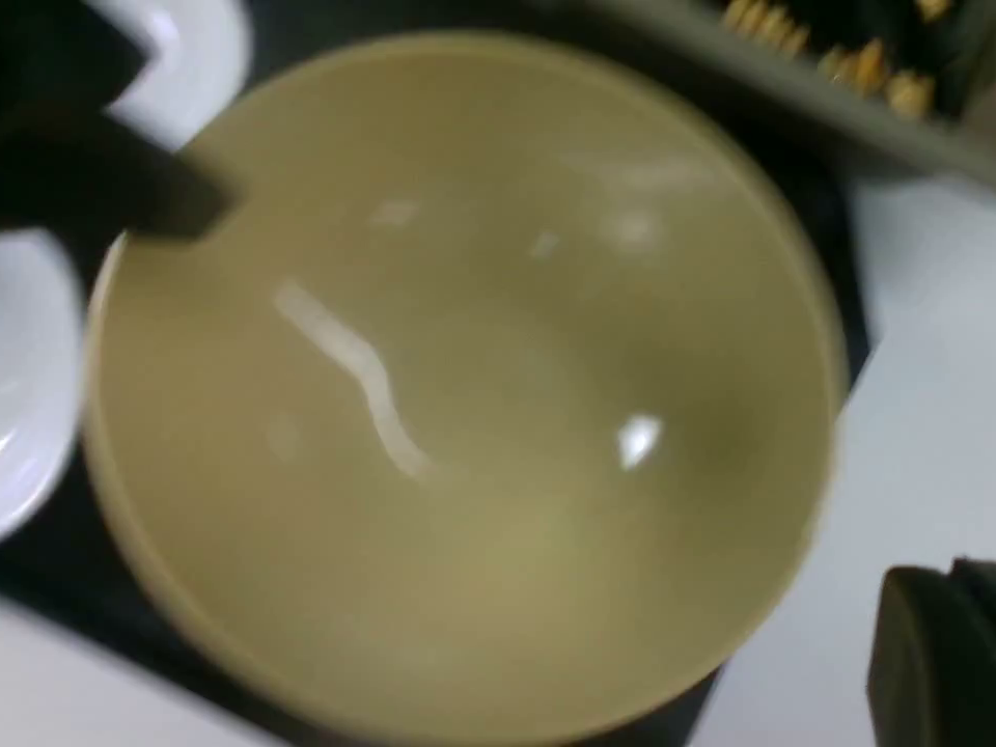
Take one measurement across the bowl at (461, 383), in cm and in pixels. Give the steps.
Actual size ~ 22.6 cm
Opposite edges: (88, 372), (841, 409)
Size in the image = sqrt((841 - 88)**2 + (409 - 372)**2) = 754 px
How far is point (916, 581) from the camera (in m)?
0.104
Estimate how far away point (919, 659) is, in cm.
9.2
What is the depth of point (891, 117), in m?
0.300
